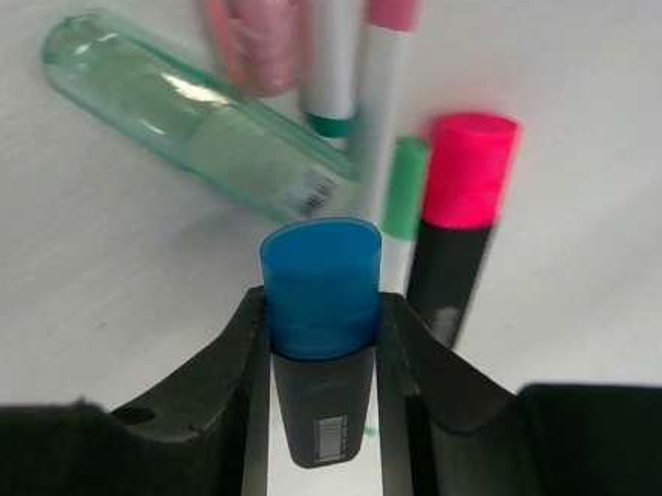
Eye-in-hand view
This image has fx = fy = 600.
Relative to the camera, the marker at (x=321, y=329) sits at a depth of 13.1cm.
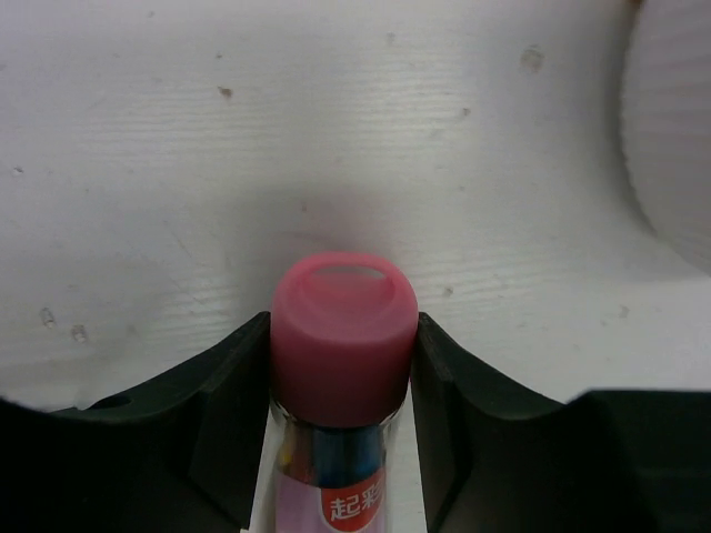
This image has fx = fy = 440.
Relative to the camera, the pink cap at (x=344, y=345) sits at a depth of 10.9cm.
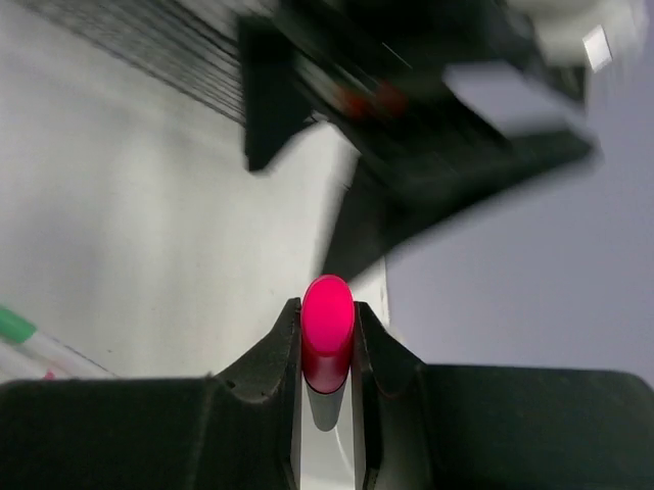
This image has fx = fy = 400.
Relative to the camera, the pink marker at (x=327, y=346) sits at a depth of 11.0cm.
